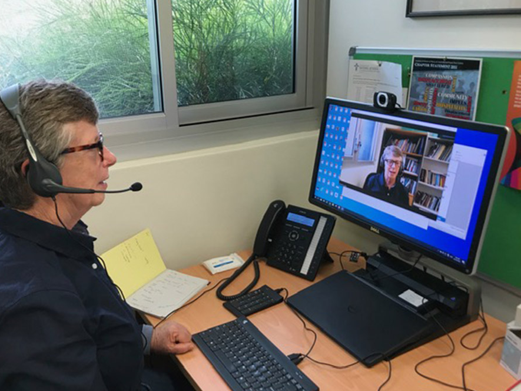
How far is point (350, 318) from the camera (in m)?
1.299
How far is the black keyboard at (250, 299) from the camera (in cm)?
143.6
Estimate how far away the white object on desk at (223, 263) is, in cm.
169.8
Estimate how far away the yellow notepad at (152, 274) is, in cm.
154.7
